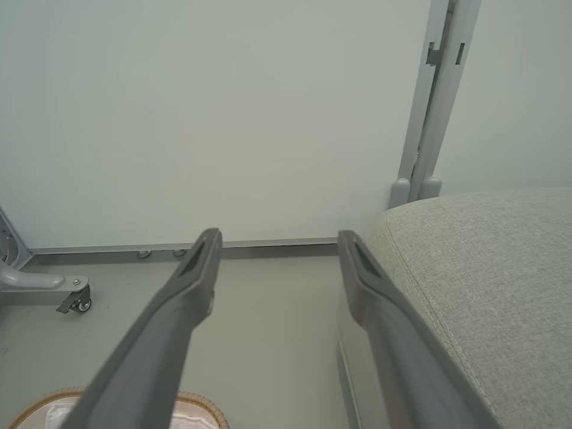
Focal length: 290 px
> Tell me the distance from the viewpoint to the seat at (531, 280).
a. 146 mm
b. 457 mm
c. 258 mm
c
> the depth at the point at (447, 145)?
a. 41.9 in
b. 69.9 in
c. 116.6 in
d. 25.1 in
d
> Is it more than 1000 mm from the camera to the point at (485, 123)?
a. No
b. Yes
a
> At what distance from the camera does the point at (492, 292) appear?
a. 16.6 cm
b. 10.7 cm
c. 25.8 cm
c
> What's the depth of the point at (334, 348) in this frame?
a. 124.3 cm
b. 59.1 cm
b
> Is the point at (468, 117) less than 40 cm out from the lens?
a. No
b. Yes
a
